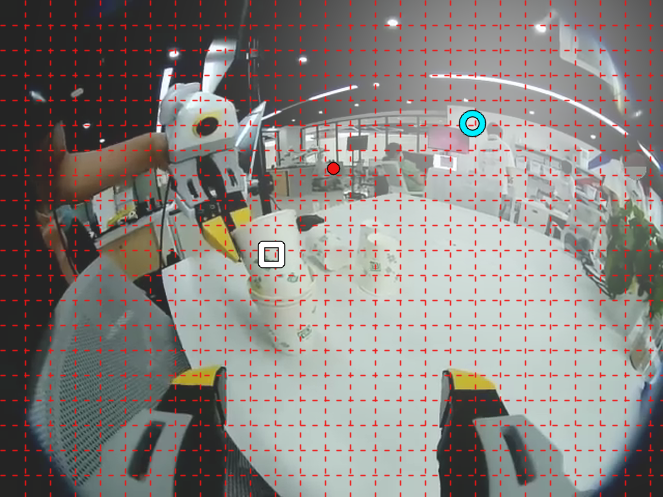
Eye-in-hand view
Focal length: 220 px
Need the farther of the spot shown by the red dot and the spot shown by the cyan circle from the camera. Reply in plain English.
The spot shown by the red dot is further.
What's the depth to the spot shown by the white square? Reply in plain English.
I'd estimate 0.19 metres.
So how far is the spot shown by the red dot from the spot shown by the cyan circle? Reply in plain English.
Best guess: 3.59 metres.
